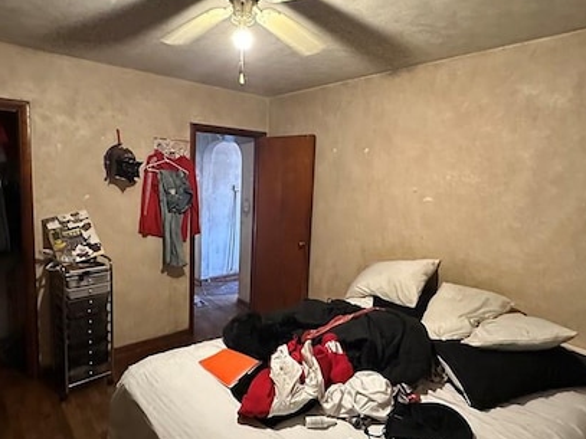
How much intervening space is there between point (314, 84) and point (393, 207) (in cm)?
130

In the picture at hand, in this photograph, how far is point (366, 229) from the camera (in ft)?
9.74

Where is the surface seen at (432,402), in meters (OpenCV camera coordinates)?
(0.59, 0.77, 1.56)

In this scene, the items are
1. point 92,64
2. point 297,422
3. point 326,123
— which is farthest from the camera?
point 326,123

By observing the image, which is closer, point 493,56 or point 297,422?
point 297,422

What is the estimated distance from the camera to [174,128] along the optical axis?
3.13m

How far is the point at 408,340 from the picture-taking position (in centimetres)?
173

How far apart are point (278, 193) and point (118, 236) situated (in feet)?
4.85

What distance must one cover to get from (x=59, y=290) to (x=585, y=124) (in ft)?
11.0

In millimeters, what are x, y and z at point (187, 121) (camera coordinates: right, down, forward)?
(-936, -870, 3208)

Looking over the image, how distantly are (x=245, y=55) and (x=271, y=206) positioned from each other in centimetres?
159

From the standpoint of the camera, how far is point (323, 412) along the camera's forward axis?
1.44 metres

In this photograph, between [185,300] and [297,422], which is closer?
[297,422]

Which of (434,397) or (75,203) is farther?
(75,203)

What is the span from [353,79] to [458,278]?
5.66 feet

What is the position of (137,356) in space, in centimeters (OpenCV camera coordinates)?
(-132, 116, 307)

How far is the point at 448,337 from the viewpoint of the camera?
1977mm

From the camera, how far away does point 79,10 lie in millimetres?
1797

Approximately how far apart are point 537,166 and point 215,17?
1.88 m

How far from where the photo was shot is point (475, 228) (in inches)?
92.8

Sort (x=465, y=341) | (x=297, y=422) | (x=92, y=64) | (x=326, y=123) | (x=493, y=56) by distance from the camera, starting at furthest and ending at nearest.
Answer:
(x=326, y=123) > (x=92, y=64) > (x=493, y=56) > (x=465, y=341) > (x=297, y=422)

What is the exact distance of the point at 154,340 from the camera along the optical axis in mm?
3241

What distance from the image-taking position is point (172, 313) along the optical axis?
335 cm
